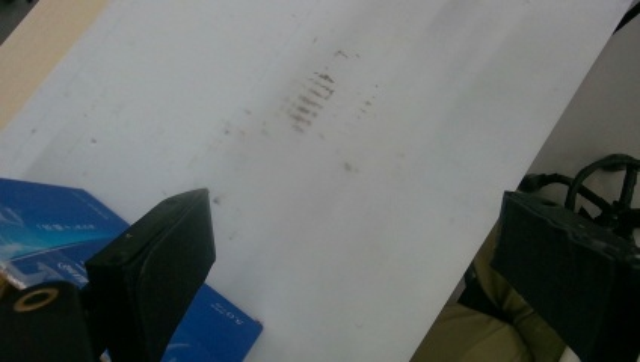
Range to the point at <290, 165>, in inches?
Estimated at 13.9 in.
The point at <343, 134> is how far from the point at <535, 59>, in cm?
Somewhere around 23.5 cm.
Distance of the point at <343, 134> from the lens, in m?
Estimated at 0.358 m.
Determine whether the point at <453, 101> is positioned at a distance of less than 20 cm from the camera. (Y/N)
N
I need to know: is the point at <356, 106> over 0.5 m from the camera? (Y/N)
N
